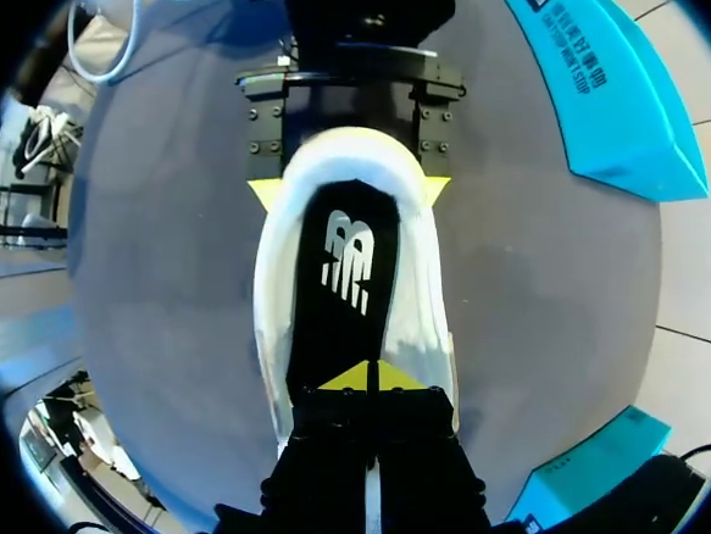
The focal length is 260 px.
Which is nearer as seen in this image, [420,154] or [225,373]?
[420,154]

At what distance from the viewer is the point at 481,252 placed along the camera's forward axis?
0.195 m

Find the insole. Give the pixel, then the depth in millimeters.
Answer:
(351, 274), 152 millimeters

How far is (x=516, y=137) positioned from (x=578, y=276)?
0.162m

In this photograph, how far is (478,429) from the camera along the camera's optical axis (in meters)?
0.206

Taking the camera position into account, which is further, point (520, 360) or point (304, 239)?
point (520, 360)

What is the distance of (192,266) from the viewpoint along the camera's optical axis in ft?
0.616

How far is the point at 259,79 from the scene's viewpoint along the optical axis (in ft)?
0.352

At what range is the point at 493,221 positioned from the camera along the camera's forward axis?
0.193 meters

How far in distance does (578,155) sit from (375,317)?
0.872ft

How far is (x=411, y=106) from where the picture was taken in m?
0.185

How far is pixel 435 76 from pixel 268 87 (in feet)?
0.302

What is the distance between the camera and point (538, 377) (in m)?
0.205

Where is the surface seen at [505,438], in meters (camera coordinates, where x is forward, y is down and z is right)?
(0.208, 0.198, 0.168)

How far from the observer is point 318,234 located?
14.9 cm

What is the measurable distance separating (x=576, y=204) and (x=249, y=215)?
32.2 centimetres

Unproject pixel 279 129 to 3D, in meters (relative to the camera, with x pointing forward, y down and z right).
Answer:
(0.123, -0.075, -0.043)
